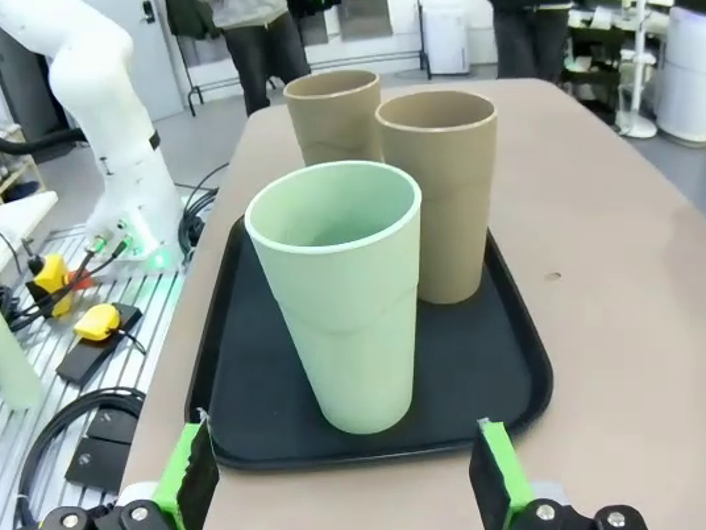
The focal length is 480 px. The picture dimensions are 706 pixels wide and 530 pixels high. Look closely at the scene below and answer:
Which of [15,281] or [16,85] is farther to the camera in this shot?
[16,85]

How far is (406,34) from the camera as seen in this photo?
3.883 metres

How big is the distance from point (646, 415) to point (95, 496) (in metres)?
0.529

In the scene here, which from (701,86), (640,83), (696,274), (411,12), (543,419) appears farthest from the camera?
(411,12)

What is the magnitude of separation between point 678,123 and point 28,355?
3.340 m

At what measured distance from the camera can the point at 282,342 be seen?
1.260 feet

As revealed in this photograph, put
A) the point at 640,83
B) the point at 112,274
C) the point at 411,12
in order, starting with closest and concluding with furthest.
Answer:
1. the point at 112,274
2. the point at 640,83
3. the point at 411,12

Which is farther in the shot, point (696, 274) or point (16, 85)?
point (16, 85)

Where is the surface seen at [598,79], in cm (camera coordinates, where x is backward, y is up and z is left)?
(-231.2, 105.2, -137.6)

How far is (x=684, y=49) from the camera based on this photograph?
2.185 m

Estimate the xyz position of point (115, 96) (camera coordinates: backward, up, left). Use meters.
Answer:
(-0.606, 0.248, 0.339)

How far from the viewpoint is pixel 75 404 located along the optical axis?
0.527 m

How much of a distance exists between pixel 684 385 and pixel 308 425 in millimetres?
283

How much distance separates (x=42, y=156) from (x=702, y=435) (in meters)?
5.070

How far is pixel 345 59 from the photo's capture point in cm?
397.8

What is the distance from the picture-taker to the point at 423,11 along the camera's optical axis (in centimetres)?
358.4

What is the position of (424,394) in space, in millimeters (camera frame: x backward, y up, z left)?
(-324, -90, -51)

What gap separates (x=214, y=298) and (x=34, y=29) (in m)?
0.522

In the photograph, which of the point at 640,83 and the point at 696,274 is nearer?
the point at 696,274

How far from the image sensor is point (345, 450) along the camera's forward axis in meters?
0.295

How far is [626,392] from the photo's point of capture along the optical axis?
300 mm

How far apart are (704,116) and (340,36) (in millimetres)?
2937

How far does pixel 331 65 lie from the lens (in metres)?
4.000
